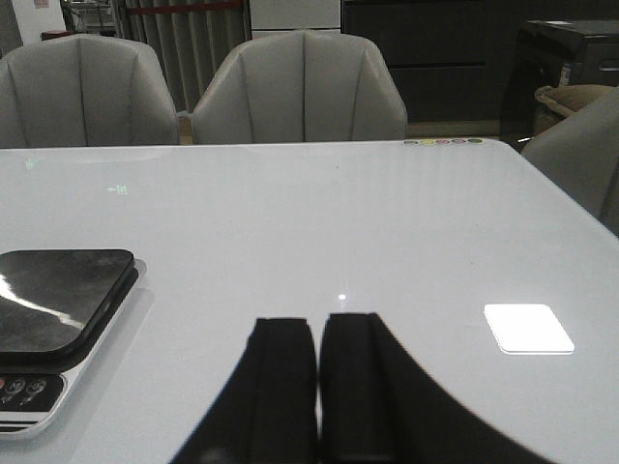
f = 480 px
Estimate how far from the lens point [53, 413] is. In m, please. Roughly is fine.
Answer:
Approximately 0.30 m.
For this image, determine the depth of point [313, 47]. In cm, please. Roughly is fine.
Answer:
Maybe 112 cm.
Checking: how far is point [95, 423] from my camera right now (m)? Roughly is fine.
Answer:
About 0.32 m.
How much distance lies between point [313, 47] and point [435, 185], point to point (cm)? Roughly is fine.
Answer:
Close to 59 cm.
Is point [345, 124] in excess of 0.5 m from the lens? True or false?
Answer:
True
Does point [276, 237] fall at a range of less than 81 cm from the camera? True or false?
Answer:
True
